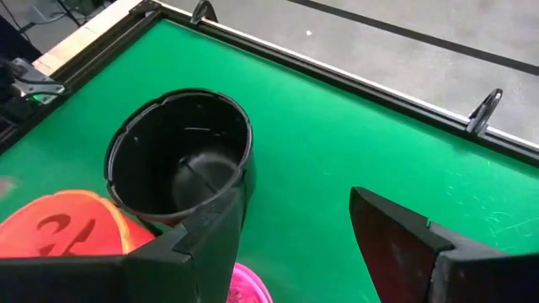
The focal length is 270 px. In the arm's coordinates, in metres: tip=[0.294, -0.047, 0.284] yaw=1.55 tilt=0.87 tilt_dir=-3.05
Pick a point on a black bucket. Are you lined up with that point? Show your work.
Black bucket: pixel (182, 160)
Where the gripper would land if lowered vertically: (313, 271)
Error right in the image ~ -0.199 m
Error up in the image ~ 0.167 m
Image right, in the arm's axes = (cos(yaw), sin(yaw)) = (cos(1.55), sin(1.55)) = (0.021, 1.000)
Image up, in the arm's axes = (-sin(yaw), cos(yaw)) = (-1.000, 0.021)
Move = error right * image right + error up * image up = -0.199 * (0.021, 1.000) + 0.167 * (-1.000, 0.021) = (-0.171, -0.195) m
Goal = tip + move = (0.294, -0.047) + (-0.171, -0.195) = (0.123, -0.242) m
Length of the move = sqrt((-0.171)**2 + (-0.195)**2) = 0.259 m
Lined up (within 0.02 m)? 0.259 >= 0.02, so no
